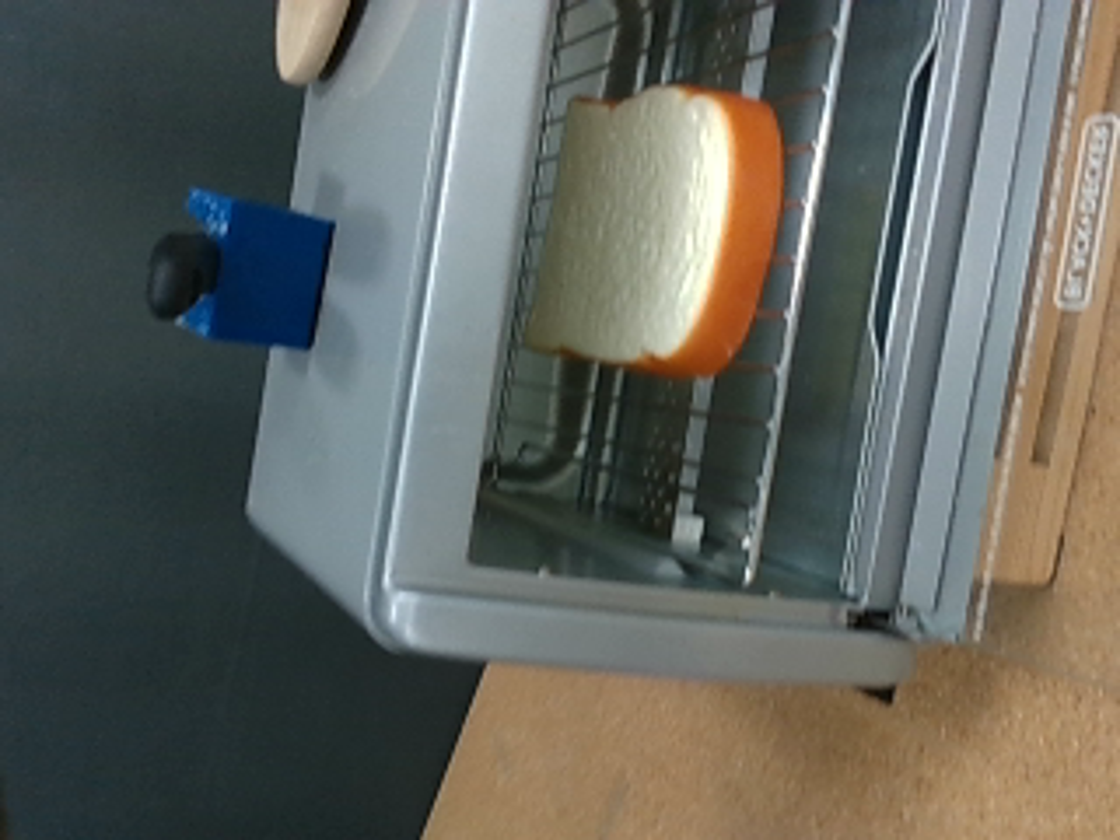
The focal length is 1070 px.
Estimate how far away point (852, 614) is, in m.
0.362
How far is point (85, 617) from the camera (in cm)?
68.5
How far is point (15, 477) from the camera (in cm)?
63.3
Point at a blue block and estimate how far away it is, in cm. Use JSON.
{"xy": [264, 302], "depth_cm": 38.5}
